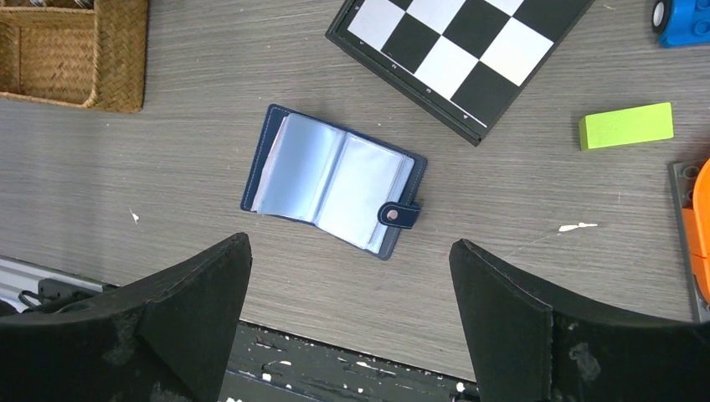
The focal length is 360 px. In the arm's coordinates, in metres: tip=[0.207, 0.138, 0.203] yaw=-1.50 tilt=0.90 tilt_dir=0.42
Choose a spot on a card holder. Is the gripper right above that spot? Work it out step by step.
Card holder: at (366, 173)
Going straight down, the gripper lands at: (436, 210)
Error right in the image ≈ -0.064 m
Error up in the image ≈ 0.033 m
Image right, in the arm's axes = (cos(yaw), sin(yaw)) = (cos(-1.50), sin(-1.50)) = (0.071, -0.997)
Image up, in the arm's axes = (-sin(yaw), cos(yaw)) = (0.997, 0.071)
Move = error right · image right + error up · image up = -0.064 · (0.071, -0.997) + 0.033 · (0.997, 0.071) = (0.028, 0.066) m
New position = tip + move = (0.207, 0.138) + (0.028, 0.066) = (0.235, 0.204) m
Length of the move = √(0.028² + 0.066²) = 0.072 m
Lined up (within 0.02 m)? 0.072 ≥ 0.02, so no
